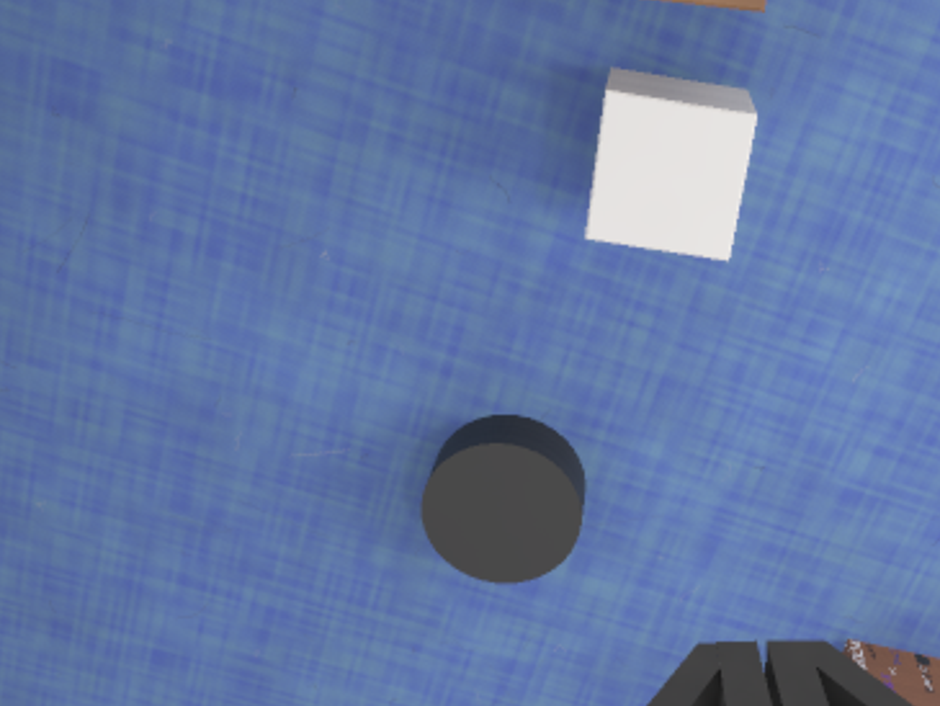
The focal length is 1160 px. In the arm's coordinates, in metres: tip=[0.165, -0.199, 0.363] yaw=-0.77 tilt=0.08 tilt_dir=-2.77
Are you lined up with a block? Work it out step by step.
Block: pixel (670, 163)
Spot straight below the gripper: (684, 63)
Error right in the picture: about -0.005 m
Error up in the picture: about -0.023 m
Picture right, in the arm's axes = (cos(yaw), sin(yaw)) = (cos(-0.77), sin(-0.77)) = (0.718, -0.696)
Picture up, in the arm's axes = (-sin(yaw), cos(yaw)) = (0.696, 0.718)
Move = error right * picture right + error up * picture up = -0.005 * (0.718, -0.696) + (-0.023) * (0.696, 0.718) = (-0.020, -0.013) m
New position = tip + move = (0.165, -0.199) + (-0.020, -0.013) = (0.145, -0.212) m
Length of the move = sqrt((-0.020)^2 + (-0.013)^2) = 0.024 m
Lined up (within 0.02 m)? 0.024 >= 0.02, so no
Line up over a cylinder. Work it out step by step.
Cylinder: pixel (506, 498)
Spot straight below the gripper: (684, 63)
Error right in the picture: about -0.065 m
Error up in the picture: about -0.150 m
Picture right, in the arm's axes = (cos(yaw), sin(yaw)) = (cos(-0.77), sin(-0.77)) = (0.718, -0.696)
Picture up, in the arm's axes = (-sin(yaw), cos(yaw)) = (0.696, 0.718)
Move = error right * picture right + error up * picture up = -0.065 * (0.718, -0.696) + (-0.150) * (0.696, 0.718) = (-0.151, -0.062) m
New position = tip + move = (0.165, -0.199) + (-0.151, -0.062) = (0.014, -0.261) m
Length of the move = sqrt((-0.151)^2 + (-0.062)^2) = 0.163 m
Already lined up (within 0.02 m)? 0.163 >= 0.02, so no
